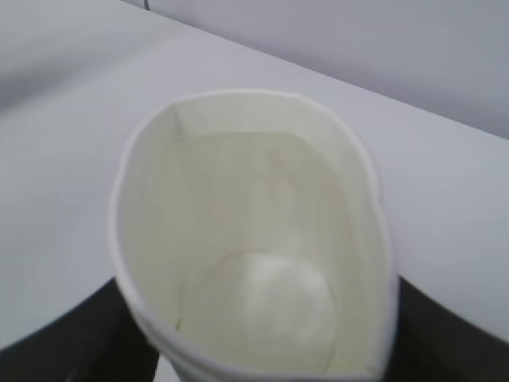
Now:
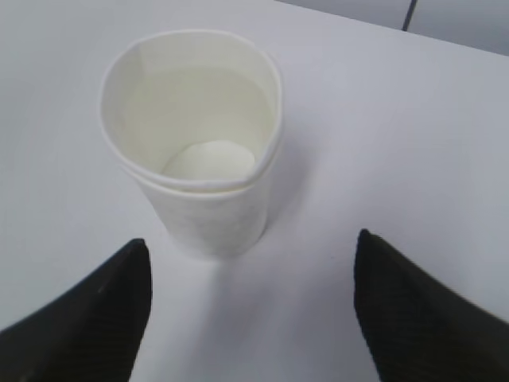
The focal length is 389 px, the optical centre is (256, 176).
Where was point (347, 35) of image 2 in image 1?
[494, 157]
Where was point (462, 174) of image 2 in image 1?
out of view
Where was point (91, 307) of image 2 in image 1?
on the gripper
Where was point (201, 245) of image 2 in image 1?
out of view
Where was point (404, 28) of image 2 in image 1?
out of view
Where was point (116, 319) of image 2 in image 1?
on the gripper
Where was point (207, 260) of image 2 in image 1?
out of view
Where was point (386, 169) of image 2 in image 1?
out of view
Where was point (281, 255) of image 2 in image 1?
out of view
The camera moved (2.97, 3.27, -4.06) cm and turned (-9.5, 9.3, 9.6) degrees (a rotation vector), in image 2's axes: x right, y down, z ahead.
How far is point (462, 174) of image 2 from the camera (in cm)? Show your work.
In image 1: out of view, so can't triangulate
Depth by eye ≈ 22.4 cm
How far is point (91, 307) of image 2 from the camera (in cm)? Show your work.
In image 1: it moves with the camera, so can't triangulate
Depth by eye ≈ 8.0 cm
